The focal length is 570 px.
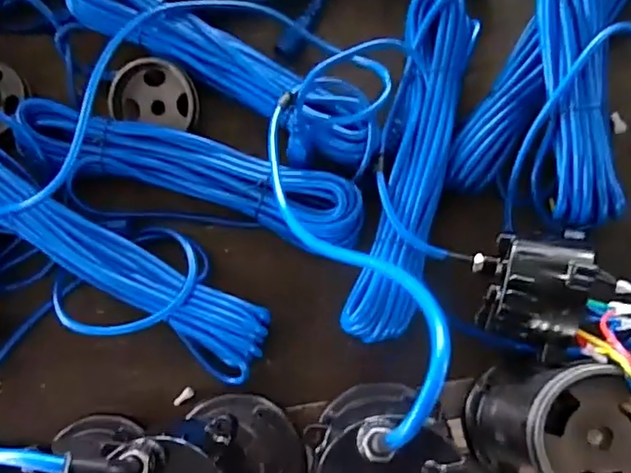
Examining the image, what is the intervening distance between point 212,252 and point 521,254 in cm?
29.3

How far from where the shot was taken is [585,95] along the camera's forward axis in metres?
0.505

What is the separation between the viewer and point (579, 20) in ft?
1.662

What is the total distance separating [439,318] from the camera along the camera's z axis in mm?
271

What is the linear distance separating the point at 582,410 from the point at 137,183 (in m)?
0.444

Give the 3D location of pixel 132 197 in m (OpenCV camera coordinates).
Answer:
(-0.185, -0.037, 0.578)

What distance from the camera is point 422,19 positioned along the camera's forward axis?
1.843 feet

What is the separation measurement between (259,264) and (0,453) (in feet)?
1.039

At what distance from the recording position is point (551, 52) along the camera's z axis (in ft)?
1.698

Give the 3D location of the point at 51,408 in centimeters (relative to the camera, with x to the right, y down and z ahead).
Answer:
(-26.9, 17.6, 55.9)

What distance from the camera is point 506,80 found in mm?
552

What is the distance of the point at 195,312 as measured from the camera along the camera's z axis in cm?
52.2

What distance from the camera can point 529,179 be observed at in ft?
1.759

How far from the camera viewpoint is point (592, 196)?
19.77 inches

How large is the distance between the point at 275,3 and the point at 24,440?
51.3 cm

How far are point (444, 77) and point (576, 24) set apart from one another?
0.373 feet

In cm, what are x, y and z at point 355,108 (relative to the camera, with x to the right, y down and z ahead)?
(3.7, -11.8, 55.0)

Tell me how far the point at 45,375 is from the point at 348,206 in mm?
354
